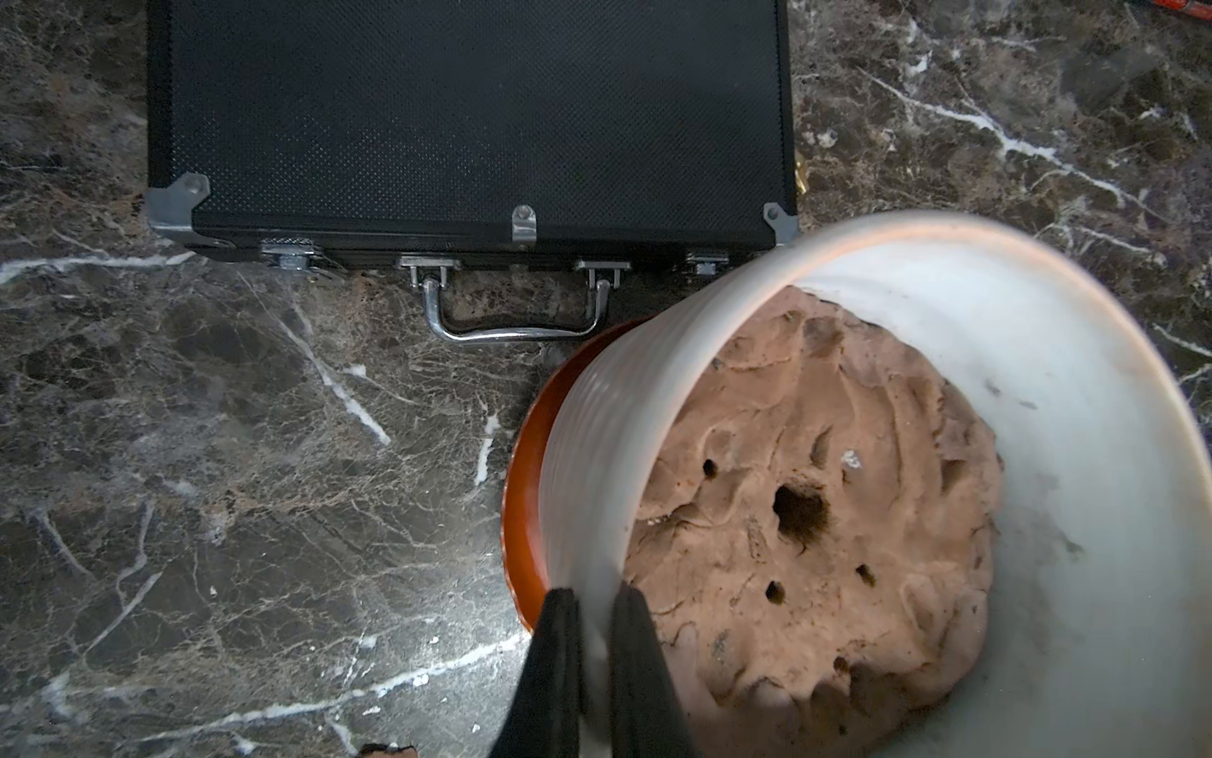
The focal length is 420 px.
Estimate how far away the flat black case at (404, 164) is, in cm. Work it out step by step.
Real size: about 29.4 cm
Edges: (148, 164), (796, 164)
Size in pixels = 796 - 148 = 648 px
Depth = focal length * real size / size in pixels = 420 * 29.4 / 648 = 19.1 cm
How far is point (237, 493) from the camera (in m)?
0.22
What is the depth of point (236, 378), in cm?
22.3
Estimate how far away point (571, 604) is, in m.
0.08
